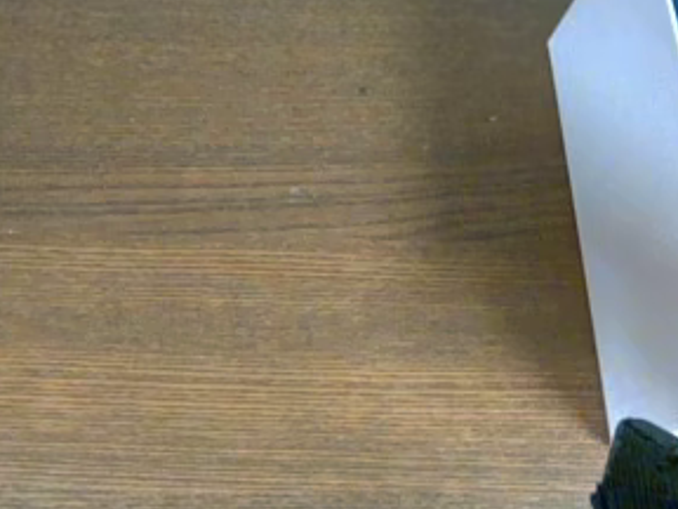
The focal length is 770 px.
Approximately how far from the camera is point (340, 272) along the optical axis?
1.050 feet

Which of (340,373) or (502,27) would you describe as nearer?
(340,373)

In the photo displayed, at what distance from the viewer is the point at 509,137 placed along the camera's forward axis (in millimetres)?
356

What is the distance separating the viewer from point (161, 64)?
1.135 ft

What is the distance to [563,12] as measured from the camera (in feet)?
1.27

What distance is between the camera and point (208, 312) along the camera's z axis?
0.31 metres

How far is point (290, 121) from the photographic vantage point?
344 mm

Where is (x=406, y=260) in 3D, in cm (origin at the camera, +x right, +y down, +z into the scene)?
(2.7, 0.2, 32.6)

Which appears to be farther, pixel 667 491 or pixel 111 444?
pixel 111 444

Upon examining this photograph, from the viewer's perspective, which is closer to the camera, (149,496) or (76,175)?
(149,496)

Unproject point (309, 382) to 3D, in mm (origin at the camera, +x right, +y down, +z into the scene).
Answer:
(-13, 49, 302)

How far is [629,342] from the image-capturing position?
0.965 ft

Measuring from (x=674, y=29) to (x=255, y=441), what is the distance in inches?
8.16

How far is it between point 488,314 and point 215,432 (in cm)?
11.9

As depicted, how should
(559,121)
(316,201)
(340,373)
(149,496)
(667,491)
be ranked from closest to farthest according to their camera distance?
1. (667,491)
2. (149,496)
3. (340,373)
4. (316,201)
5. (559,121)

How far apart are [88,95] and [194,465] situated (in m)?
0.17

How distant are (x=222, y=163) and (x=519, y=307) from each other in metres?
0.14

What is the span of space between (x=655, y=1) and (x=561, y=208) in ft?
0.32

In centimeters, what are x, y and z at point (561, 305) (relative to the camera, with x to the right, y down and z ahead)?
(8.9, 2.0, 32.9)

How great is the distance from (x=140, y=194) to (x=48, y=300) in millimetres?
59

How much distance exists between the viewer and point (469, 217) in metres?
0.34

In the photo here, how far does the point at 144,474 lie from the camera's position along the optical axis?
280 mm

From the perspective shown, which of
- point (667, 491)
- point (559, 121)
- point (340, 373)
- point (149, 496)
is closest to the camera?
point (667, 491)
